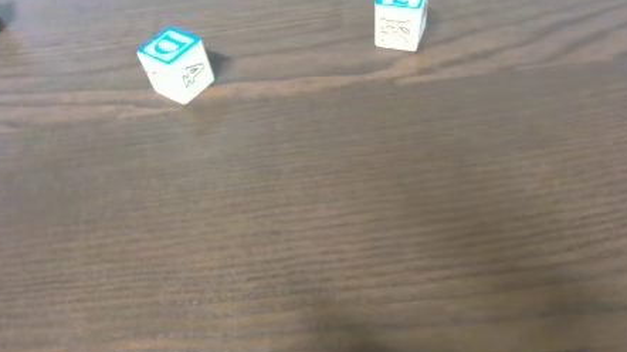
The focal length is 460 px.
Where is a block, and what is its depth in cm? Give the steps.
Position in the image: (172, 54)
Endpoints: (161, 33), (194, 97)
Size in the image = sqrt((194 - 161)^2 + (97 - 33)^2) = 72 px
Actual size ≈ 4.2 cm
Distance = focal length * actual size / size in the image = 460 * 4.2 / 72 = 26.8 cm
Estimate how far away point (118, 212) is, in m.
0.250
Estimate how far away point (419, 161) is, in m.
0.254
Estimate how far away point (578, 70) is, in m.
0.285
